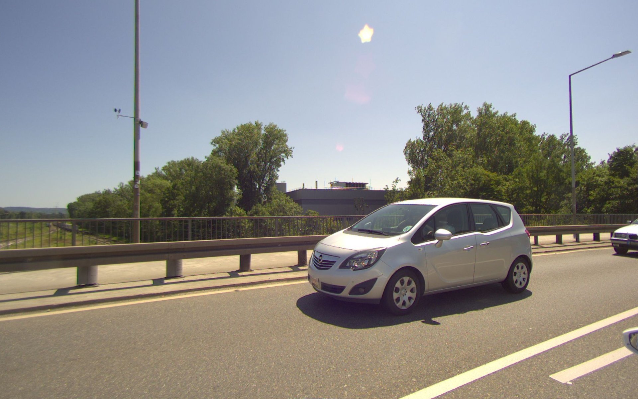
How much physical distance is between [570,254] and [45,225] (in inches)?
529

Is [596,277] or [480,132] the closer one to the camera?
[596,277]

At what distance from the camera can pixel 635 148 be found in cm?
3851

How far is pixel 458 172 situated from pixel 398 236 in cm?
5522

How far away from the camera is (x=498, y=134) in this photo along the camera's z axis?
228ft

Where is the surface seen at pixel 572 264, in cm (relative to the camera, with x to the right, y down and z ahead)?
(609, 147, 795)

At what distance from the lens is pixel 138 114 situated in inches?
329

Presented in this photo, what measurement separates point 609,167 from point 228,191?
6987cm

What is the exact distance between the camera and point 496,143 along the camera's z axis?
241ft

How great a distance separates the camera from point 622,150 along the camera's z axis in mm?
35247

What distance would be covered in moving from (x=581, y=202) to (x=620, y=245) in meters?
38.1

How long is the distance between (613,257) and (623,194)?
3110 cm

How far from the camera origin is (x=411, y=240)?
181 inches

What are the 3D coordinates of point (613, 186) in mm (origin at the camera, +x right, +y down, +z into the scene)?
(29211, -1492, 32736)

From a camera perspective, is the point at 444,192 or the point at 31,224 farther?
the point at 444,192

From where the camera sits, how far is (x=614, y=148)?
116ft

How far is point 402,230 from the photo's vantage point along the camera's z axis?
480 cm

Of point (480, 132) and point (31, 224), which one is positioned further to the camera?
point (480, 132)

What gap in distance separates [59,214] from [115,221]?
1055mm

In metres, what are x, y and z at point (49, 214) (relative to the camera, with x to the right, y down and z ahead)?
(-5.98, 0.26, 7.20)

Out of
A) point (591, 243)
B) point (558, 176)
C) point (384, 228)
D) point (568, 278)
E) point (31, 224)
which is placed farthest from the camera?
point (558, 176)

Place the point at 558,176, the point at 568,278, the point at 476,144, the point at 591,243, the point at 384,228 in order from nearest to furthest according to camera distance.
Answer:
the point at 384,228, the point at 568,278, the point at 591,243, the point at 558,176, the point at 476,144

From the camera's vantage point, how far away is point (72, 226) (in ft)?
25.0
